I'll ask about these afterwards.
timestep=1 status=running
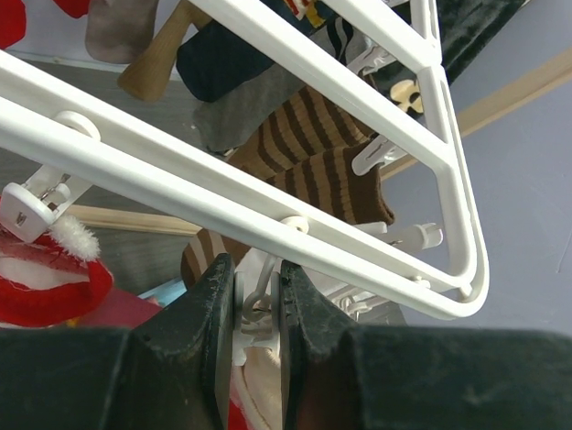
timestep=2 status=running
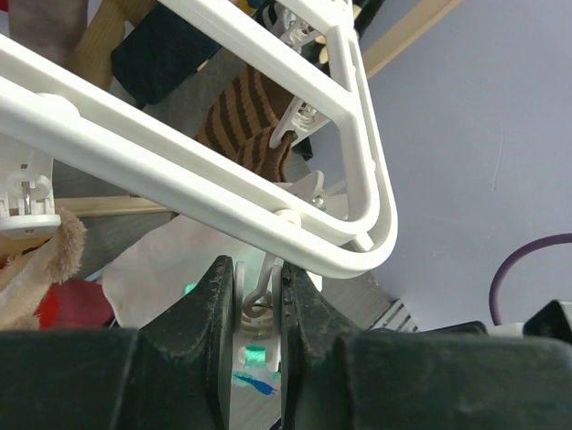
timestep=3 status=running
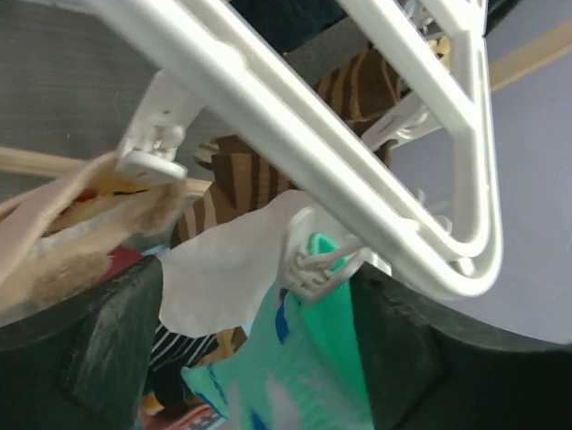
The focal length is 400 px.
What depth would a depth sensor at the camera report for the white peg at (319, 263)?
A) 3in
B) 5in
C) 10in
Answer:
B)
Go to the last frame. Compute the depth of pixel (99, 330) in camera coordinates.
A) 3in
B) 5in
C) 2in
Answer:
A)
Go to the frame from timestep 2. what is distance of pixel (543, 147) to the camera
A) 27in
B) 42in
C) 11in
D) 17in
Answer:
A)
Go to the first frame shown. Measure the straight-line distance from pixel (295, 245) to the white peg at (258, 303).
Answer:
1in
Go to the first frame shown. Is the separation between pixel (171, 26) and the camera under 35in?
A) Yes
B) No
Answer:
A)
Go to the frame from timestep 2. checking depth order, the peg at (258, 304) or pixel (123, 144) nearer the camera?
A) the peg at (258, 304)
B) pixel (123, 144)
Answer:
B)
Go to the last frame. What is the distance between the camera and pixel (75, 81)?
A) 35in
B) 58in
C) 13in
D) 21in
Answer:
D)
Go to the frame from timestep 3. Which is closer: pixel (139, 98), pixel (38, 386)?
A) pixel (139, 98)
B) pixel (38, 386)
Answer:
B)
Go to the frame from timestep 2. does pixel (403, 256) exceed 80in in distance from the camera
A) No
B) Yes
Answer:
A)
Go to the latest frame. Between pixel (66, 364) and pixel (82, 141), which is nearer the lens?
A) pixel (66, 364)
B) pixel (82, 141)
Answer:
A)
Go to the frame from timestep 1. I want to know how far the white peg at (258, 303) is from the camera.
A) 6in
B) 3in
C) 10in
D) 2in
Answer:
A)
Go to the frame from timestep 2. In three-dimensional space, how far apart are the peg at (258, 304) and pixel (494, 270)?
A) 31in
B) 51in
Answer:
A)
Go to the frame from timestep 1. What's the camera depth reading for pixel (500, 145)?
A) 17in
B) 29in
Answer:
B)
